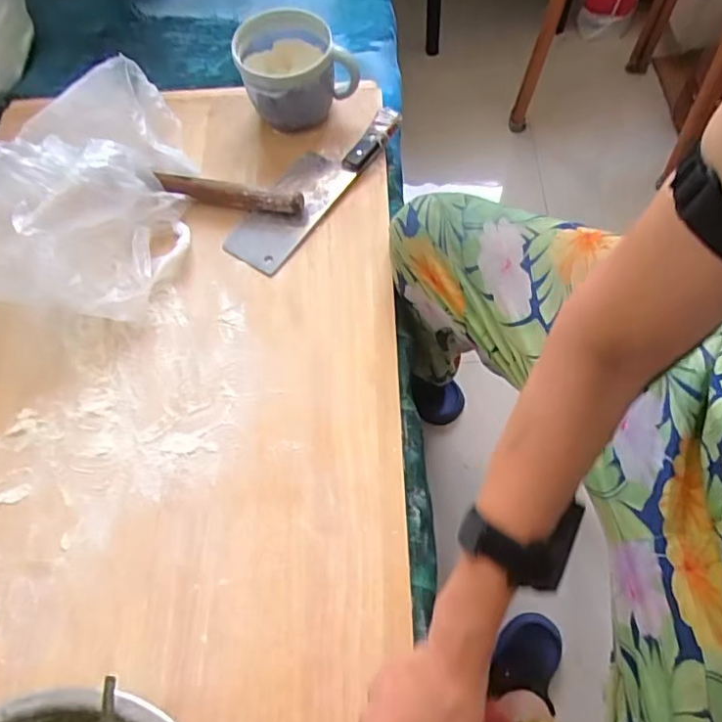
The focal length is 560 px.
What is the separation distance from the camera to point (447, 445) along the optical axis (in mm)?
1010

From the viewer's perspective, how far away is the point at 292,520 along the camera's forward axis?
1.742 ft

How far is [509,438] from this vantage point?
0.339 meters

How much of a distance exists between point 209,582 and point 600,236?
0.469 metres

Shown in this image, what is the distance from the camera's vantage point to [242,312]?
0.632m

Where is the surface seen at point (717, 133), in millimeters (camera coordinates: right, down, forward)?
(147, -93, 226)

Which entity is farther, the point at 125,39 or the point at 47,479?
the point at 125,39

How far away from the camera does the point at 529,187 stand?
138.7 cm

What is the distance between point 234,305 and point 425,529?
0.316 metres

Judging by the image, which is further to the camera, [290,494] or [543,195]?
[543,195]

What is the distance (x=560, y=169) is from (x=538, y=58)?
0.906ft

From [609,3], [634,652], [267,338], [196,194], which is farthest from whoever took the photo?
[609,3]

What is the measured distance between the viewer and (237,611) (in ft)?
1.658

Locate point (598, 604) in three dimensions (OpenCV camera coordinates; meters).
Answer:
(0.357, 0.366, 0.830)

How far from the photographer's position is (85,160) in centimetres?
57.1

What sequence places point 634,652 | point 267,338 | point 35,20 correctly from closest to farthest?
point 634,652 → point 267,338 → point 35,20

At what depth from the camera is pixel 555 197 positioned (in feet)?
4.632

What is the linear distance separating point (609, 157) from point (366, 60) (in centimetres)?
80.7

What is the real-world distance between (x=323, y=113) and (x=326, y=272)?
0.233 m

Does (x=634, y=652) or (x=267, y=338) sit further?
(x=267, y=338)

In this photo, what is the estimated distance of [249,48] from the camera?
2.352ft

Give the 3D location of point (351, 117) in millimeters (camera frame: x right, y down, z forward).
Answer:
(-12, -324, 756)

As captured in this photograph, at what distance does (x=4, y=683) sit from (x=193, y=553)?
0.176m
